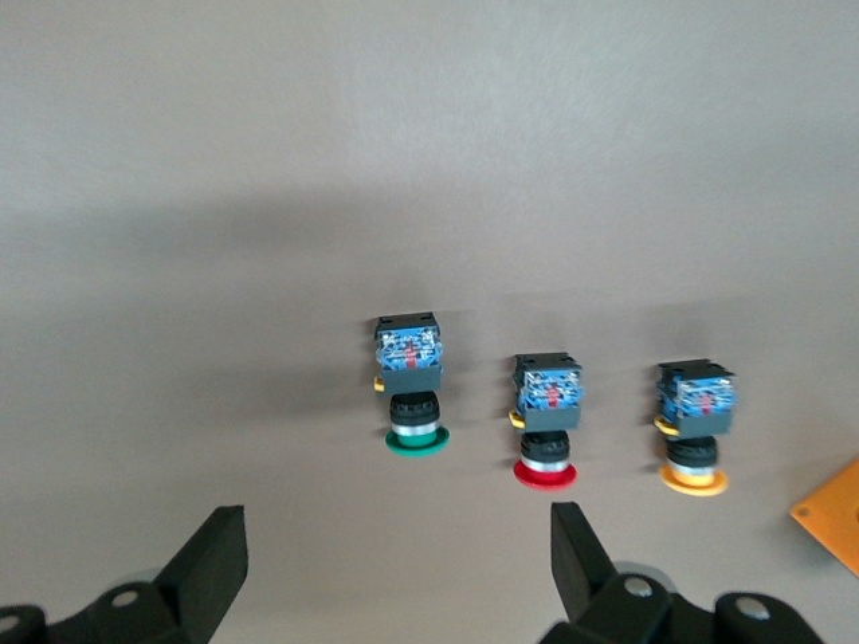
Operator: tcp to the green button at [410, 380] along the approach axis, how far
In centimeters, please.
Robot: Still 12.1 cm.
